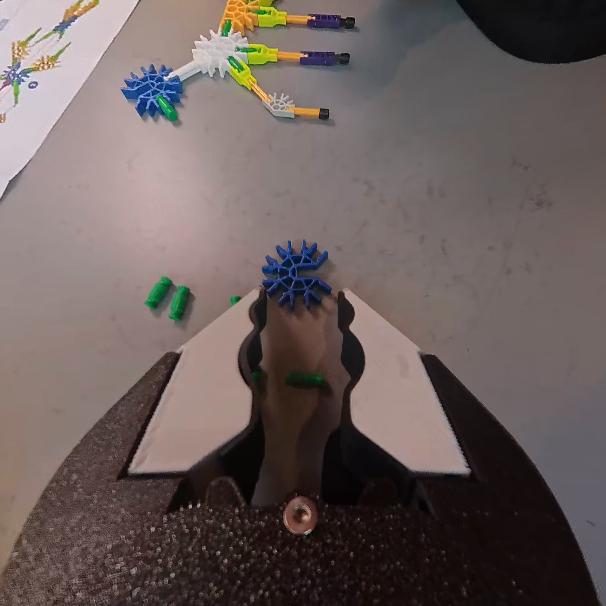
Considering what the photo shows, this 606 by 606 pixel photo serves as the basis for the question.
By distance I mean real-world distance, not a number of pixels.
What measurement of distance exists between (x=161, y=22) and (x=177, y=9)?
1.7 centimetres

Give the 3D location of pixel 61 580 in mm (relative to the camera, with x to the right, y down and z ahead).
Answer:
(-38, 44, 45)

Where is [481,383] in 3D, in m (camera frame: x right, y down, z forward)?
(0.084, 0.038, 0.138)

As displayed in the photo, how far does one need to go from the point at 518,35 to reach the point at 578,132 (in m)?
0.075

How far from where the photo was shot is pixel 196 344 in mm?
98

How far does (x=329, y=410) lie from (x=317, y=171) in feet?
0.445

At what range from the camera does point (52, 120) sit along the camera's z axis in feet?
0.674

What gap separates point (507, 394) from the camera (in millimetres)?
135

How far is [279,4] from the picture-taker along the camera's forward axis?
23.5 cm

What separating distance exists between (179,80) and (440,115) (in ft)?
0.551

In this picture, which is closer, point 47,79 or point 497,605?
point 497,605

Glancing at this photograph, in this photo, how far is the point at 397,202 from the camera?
17.4 cm

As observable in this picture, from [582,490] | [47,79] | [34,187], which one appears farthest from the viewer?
[47,79]

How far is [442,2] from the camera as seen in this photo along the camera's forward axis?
0.229m

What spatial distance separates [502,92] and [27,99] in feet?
1.011

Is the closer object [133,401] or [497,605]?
[497,605]

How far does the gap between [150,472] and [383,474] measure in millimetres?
50

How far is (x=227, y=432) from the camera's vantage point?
6.8 centimetres

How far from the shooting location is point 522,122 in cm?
18.9

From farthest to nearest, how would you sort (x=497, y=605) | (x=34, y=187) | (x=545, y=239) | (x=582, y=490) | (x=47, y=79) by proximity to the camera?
(x=47, y=79) → (x=34, y=187) → (x=545, y=239) → (x=582, y=490) → (x=497, y=605)

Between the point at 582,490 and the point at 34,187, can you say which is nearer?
the point at 582,490

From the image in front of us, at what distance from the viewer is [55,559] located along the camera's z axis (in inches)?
1.85

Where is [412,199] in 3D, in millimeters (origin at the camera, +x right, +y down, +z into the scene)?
(62, -57, 174)
